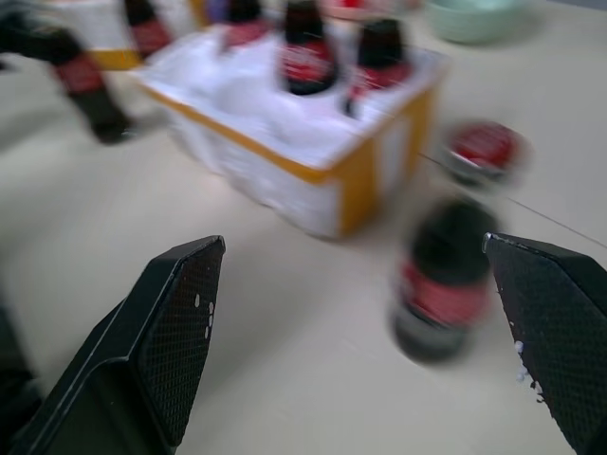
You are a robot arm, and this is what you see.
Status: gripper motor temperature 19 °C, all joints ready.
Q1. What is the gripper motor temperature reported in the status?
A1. 19 °C

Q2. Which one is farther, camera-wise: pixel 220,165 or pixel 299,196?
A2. Pixel 220,165.

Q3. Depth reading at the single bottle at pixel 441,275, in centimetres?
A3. 18.4 cm.

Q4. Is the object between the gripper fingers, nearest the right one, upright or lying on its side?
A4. It is standing upright.

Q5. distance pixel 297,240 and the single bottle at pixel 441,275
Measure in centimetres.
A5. 17.1 cm.

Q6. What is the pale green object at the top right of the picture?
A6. A pale green bowl

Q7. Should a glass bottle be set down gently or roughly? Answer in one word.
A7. Gently

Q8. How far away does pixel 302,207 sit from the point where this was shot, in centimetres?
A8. 28.7 cm.

